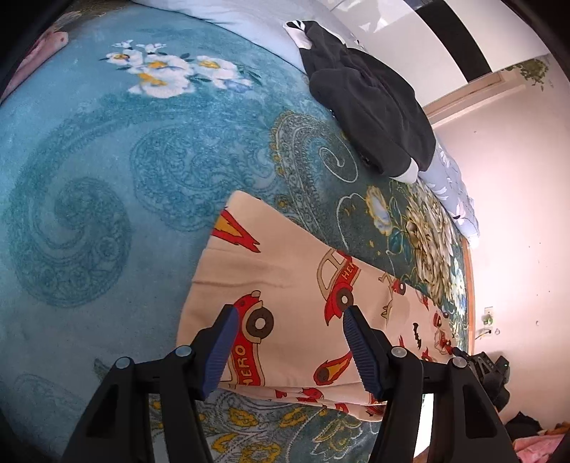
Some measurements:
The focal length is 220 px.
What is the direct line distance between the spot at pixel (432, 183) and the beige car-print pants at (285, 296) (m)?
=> About 0.559 metres
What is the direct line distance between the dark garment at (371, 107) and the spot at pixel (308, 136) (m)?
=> About 0.180 metres
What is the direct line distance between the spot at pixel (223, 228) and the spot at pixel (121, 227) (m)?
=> About 0.077 metres
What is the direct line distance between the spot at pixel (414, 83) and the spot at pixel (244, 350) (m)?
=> About 1.459 metres
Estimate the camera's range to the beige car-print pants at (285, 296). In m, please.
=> About 0.171 metres
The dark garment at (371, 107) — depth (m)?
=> About 0.312 metres
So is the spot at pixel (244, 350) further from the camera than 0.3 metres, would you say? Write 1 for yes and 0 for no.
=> 0
